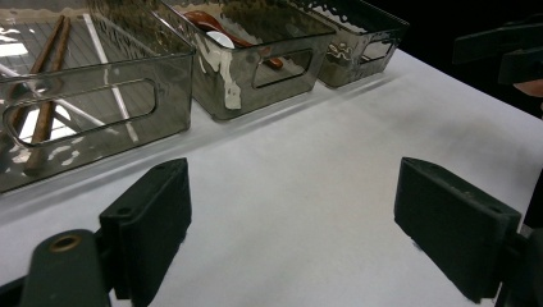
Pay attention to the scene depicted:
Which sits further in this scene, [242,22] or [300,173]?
[242,22]

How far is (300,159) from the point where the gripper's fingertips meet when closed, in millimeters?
148

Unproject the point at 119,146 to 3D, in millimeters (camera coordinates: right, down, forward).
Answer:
(-115, -6, 210)

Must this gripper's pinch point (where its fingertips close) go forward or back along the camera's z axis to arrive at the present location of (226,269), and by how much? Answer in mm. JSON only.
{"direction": "forward", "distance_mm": 59}

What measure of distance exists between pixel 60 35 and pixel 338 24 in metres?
0.317

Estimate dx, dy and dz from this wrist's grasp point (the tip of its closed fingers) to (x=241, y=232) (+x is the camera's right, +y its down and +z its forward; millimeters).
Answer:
(-30, 47, 80)

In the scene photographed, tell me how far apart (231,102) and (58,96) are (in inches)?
5.23

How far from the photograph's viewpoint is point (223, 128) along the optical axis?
267mm

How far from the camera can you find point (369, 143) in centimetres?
30.3

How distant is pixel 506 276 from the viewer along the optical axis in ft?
0.213

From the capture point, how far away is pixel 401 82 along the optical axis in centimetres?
44.1

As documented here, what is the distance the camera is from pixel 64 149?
0.181 m

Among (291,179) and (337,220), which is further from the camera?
(291,179)

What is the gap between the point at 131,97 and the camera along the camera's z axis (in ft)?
0.855

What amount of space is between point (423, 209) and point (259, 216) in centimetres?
13.6

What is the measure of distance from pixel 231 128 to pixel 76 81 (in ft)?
0.438

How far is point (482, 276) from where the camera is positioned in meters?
0.068

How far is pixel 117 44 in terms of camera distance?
31.7cm

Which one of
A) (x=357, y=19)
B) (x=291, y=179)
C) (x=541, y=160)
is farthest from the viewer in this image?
(x=357, y=19)

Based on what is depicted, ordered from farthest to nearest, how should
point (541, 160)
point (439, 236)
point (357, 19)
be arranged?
point (357, 19) → point (541, 160) → point (439, 236)

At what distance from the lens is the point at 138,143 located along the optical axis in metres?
0.221

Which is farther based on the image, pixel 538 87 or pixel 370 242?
pixel 538 87

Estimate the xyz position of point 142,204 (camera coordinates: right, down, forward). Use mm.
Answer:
(-30, 12, 65)

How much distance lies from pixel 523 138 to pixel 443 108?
116 mm

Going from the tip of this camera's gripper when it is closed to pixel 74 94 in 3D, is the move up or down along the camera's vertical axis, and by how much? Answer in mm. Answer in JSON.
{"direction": "up", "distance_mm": 43}

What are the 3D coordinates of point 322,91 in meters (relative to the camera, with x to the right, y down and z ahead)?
(0.066, -0.082, 0.362)

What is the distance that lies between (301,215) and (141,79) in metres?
0.150
